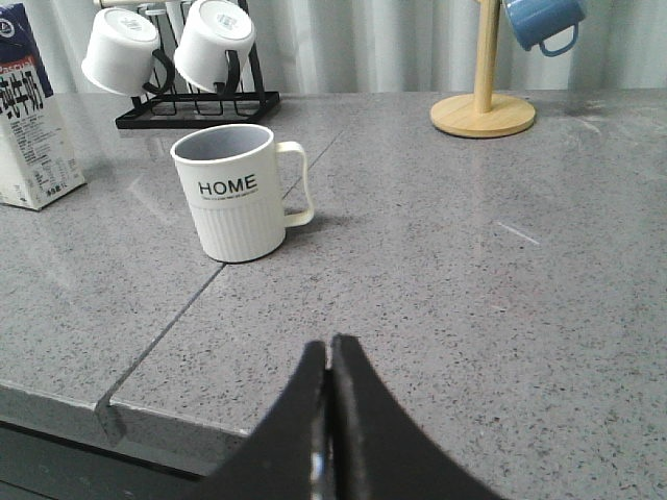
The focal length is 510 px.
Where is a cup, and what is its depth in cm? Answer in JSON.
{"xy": [225, 161], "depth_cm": 38.2}
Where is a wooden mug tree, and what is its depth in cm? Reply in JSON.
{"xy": [483, 114], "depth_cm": 63.7}
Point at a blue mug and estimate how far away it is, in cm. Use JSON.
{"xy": [536, 20], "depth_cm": 55.0}
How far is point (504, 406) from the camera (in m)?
0.286
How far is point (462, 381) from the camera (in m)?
0.303
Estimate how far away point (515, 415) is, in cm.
28.0
